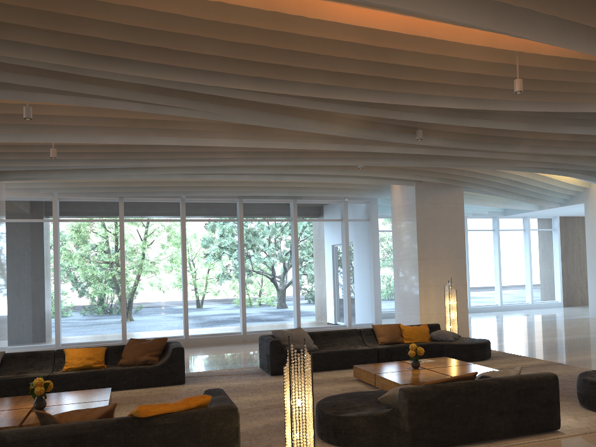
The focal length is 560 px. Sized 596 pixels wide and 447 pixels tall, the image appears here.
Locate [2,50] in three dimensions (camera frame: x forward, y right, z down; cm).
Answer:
(477, -240, -140)

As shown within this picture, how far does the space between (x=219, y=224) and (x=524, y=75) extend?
8.96 m

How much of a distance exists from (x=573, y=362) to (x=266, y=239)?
766 centimetres

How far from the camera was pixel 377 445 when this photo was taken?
494 cm

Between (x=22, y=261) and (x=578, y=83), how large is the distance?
37.4 feet

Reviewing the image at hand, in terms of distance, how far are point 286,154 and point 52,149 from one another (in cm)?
358

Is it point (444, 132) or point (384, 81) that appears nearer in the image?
point (384, 81)

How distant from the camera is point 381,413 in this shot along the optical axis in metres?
5.00

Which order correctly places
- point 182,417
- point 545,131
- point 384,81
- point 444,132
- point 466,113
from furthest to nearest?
point 444,132, point 545,131, point 466,113, point 384,81, point 182,417

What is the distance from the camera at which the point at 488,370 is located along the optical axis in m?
7.48

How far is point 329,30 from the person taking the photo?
17.5 feet

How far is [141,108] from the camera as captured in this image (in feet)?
21.0

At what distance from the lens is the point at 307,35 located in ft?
17.3

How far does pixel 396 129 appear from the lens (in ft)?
25.9

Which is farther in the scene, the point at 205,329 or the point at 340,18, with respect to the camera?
the point at 205,329

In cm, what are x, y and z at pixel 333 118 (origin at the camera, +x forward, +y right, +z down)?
(736, 47, -136)

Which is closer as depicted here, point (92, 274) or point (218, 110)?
point (218, 110)

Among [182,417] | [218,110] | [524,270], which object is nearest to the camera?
[182,417]

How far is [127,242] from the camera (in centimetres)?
1322

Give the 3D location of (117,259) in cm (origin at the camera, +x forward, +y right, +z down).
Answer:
(1312, -416, 83)

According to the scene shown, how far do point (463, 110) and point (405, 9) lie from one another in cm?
322

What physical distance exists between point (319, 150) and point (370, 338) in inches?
138

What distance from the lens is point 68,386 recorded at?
7.99 meters
